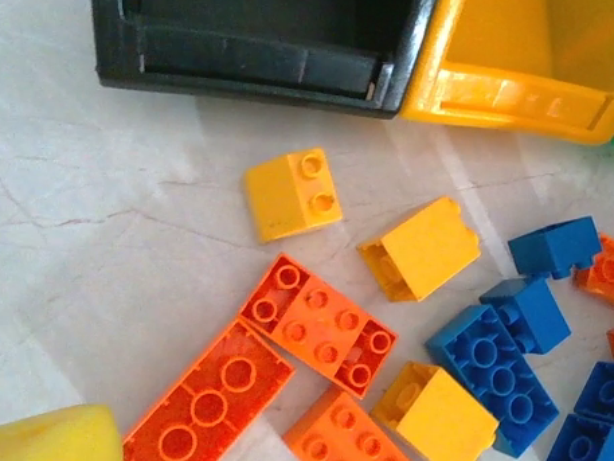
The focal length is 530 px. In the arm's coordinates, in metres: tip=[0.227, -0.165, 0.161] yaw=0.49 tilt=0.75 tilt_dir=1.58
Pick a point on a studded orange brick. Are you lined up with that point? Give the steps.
Studded orange brick: at (294, 307)
Going straight down, the gripper lands at: (254, 378)
Gap right in the image ~ 0.015 m
Gap up in the image ~ 0.028 m
Image right, in the arm's axes = (cos(yaw), sin(yaw)) = (cos(0.49), sin(0.49)) = (0.882, 0.471)
Image up, in the arm's axes = (-sin(yaw), cos(yaw)) = (-0.471, 0.882)
Move = gap right * image right + gap up * image up = 0.015 * (0.882, 0.471) + 0.028 * (-0.471, 0.882) = (0.000, 0.032) m
Target = tip + move = (0.227, -0.165) + (0.000, 0.032) = (0.227, -0.133) m
Length of the move = sqrt(0.000**2 + 0.032**2) = 0.032 m
Lined up (within 0.02 m)? 0.032 >= 0.02, so no
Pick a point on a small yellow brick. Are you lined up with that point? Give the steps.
Small yellow brick: at (292, 192)
Going straight down, the gripper lands at: (254, 378)
Gap right in the image ~ 0.010 m
Gap up in the image ~ 0.074 m
Image right, in the arm's axes = (cos(yaw), sin(yaw)) = (cos(0.49), sin(0.49)) = (0.882, 0.471)
Image up, in the arm's axes = (-sin(yaw), cos(yaw)) = (-0.471, 0.882)
Move = gap right * image right + gap up * image up = 0.010 * (0.882, 0.471) + 0.074 * (-0.471, 0.882) = (-0.026, 0.070) m
Target = tip + move = (0.227, -0.165) + (-0.026, 0.070) = (0.201, -0.095) m
Length of the move = sqrt((-0.026)**2 + 0.070**2) = 0.075 m
Lined up (within 0.02 m)? 0.075 >= 0.02, so no
